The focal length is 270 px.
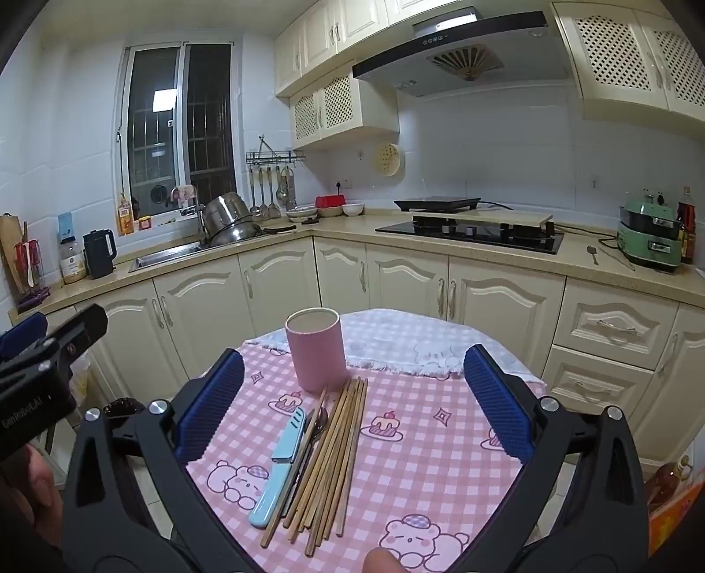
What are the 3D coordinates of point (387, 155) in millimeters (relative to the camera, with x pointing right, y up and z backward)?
(202, 732, -1610)

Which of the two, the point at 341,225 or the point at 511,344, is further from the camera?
the point at 341,225

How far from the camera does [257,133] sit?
5.456 feet

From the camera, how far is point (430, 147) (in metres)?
1.394

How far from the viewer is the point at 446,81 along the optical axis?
1.080 metres

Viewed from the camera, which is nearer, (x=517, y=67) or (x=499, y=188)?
(x=517, y=67)

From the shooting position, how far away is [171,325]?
1.008 m

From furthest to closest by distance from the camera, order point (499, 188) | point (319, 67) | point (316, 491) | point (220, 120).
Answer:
point (220, 120)
point (319, 67)
point (499, 188)
point (316, 491)

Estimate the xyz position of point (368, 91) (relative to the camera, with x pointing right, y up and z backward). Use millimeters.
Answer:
(75, 1005, -1286)

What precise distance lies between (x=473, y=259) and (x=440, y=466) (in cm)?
69.0

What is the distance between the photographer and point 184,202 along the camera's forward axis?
4.399 ft

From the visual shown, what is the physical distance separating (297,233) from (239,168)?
0.791m

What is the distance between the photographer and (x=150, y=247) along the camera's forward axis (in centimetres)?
131.8

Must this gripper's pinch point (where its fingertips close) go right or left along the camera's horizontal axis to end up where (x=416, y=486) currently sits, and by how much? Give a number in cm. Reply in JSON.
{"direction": "right", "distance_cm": 6.3}

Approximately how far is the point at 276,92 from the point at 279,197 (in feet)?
2.685

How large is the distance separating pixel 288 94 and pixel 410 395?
6.783 feet

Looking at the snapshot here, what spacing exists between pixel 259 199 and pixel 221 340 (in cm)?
102.2

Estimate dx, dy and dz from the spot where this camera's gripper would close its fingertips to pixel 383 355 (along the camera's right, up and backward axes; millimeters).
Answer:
(49, -110, -333)

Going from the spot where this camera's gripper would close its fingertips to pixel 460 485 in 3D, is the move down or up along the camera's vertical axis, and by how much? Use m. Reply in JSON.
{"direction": "down", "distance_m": 0.189}

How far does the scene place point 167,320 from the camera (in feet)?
3.260

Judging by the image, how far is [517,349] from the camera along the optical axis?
0.751m

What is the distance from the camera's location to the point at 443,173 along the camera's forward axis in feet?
4.566

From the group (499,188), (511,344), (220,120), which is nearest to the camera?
(511,344)

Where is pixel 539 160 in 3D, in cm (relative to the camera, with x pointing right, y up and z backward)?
(85.6, 51.7, -97.4)

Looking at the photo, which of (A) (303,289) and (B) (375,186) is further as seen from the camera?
(B) (375,186)

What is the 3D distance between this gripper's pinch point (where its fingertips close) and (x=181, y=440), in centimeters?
9.1

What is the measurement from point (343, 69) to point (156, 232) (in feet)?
4.910
